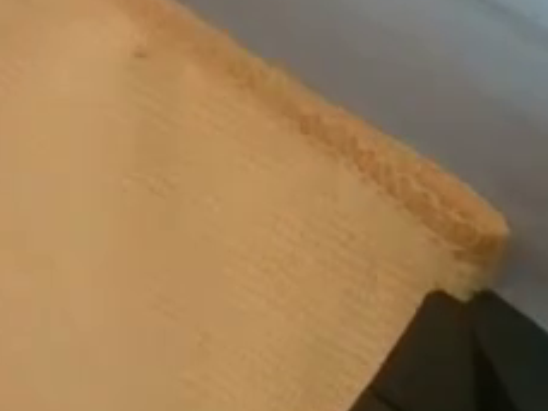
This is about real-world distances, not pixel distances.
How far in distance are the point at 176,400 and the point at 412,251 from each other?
4.6 cm

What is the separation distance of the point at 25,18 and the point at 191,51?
3.1 centimetres

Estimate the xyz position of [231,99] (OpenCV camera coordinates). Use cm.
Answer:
(-0.6, -1.7, 12.5)

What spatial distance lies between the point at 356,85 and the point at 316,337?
0.131 feet

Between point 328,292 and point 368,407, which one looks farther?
point 328,292

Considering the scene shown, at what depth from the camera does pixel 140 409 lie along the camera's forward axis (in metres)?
0.132

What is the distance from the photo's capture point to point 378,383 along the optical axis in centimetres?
7.6

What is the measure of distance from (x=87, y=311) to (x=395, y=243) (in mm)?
53

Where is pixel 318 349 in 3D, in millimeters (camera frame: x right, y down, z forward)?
(7, 22, 121)

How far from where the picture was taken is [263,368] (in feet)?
0.406

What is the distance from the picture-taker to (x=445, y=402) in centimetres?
7.1

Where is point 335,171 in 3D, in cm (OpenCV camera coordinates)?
(1.0, -0.5, 11.9)

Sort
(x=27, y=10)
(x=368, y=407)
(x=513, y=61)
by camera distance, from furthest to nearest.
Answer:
(x=27, y=10) → (x=513, y=61) → (x=368, y=407)

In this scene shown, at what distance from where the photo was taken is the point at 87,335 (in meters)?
0.135

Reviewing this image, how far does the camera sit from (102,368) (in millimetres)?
134

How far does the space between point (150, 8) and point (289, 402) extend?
0.067m

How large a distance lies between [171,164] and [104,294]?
24mm

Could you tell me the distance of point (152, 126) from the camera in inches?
5.10

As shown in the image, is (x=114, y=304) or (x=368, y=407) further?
(x=114, y=304)

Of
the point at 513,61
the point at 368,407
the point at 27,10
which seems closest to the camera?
the point at 368,407

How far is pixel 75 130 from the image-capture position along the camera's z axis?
5.29 inches

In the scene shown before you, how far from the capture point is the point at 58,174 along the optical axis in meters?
0.136

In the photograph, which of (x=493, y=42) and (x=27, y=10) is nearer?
(x=493, y=42)
